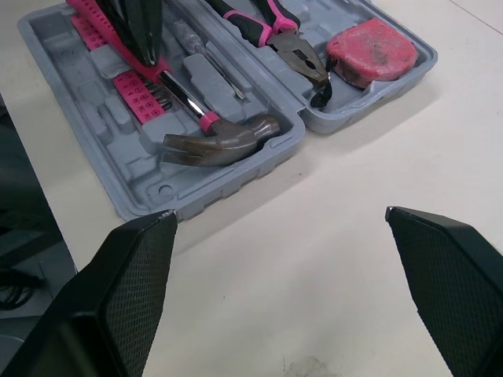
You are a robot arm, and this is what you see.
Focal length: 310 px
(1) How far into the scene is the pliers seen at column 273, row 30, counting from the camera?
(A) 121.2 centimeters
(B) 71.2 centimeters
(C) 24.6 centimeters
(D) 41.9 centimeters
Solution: C
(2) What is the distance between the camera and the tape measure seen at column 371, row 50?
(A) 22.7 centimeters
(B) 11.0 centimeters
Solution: A
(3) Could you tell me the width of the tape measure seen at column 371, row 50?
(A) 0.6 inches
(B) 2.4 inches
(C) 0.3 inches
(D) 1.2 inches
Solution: B
